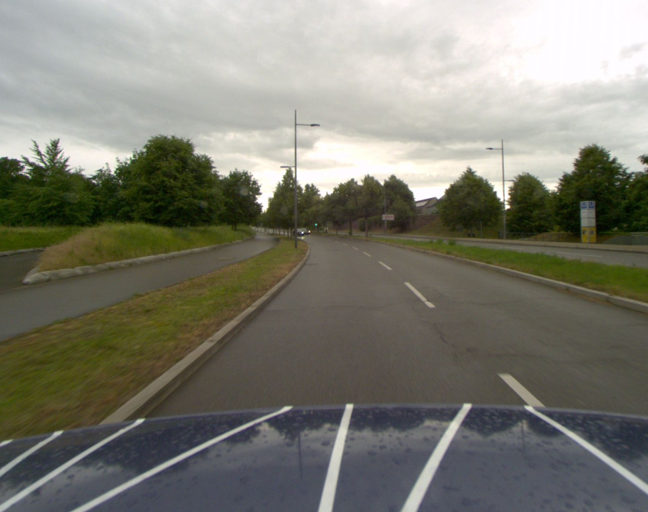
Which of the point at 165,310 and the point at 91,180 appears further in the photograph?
the point at 91,180

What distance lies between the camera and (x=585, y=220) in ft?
93.9

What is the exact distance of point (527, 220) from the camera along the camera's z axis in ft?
140

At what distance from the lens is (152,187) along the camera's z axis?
2436cm

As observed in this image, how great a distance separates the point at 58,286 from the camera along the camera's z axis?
32.6 ft

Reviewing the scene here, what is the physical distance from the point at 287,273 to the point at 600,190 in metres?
30.8

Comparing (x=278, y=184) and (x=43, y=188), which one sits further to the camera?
(x=278, y=184)

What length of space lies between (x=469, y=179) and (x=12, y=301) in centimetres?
4654

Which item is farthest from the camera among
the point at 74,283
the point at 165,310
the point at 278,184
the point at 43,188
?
the point at 278,184

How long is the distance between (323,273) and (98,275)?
7263 mm

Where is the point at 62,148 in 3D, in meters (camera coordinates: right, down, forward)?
(-28.50, -11.89, 39.85)

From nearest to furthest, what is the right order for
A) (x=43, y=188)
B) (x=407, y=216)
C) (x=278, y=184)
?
(x=43, y=188)
(x=278, y=184)
(x=407, y=216)

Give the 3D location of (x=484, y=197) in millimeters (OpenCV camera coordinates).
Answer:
(19988, -7337, 41353)

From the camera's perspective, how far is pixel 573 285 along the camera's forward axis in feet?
25.4

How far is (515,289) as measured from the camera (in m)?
8.10

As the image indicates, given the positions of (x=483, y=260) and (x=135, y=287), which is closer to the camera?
(x=135, y=287)

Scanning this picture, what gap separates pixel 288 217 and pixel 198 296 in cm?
3148

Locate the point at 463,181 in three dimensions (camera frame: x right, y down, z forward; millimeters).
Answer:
(18689, -9898, 44427)

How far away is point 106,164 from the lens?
3924cm

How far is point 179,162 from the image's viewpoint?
25336 millimetres

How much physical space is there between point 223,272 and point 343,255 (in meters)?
9.07

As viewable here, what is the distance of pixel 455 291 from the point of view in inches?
335

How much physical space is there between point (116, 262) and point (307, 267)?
6998mm
